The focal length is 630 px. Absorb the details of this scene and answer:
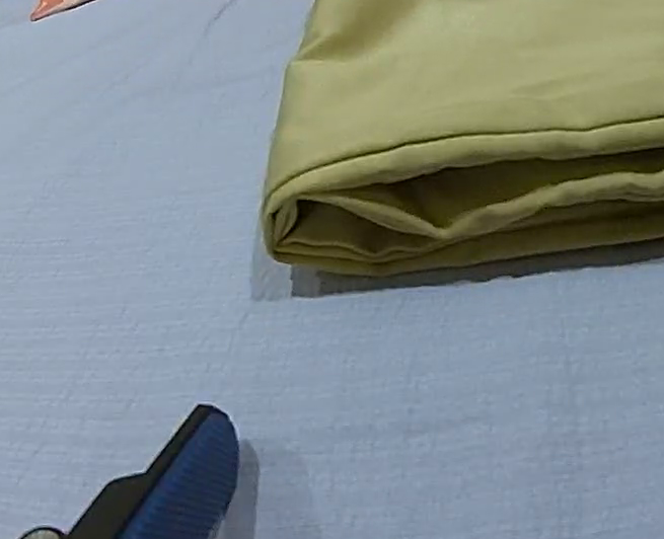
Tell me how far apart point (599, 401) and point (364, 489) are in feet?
0.161

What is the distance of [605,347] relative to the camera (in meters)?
0.121

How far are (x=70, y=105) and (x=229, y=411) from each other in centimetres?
18.8

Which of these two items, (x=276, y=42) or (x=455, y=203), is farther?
(x=276, y=42)

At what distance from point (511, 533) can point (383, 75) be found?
5.01 inches

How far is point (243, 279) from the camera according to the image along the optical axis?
15.7 cm

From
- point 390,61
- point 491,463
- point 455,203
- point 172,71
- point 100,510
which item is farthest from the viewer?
point 172,71

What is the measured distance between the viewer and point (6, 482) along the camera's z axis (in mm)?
125

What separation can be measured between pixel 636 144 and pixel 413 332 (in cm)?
6.4

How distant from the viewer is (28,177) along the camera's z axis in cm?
21.7

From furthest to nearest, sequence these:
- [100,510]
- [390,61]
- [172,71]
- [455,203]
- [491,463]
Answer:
[172,71], [390,61], [455,203], [491,463], [100,510]

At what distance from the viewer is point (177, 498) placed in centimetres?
9.3

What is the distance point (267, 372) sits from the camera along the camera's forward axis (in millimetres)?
135

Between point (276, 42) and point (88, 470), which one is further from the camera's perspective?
point (276, 42)

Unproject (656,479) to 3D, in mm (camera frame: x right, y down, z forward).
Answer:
(57, 40, 98)

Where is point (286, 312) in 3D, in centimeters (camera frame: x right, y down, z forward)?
(-1.1, 1.0, 14.6)

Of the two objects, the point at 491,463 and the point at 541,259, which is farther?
the point at 541,259

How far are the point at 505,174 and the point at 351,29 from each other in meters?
0.097

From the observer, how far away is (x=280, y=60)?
9.55 inches

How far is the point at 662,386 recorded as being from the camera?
0.111 metres

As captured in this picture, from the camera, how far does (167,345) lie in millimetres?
145

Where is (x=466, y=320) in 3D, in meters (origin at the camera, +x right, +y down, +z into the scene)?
(0.029, 0.011, 0.134)

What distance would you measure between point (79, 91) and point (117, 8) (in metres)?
0.117
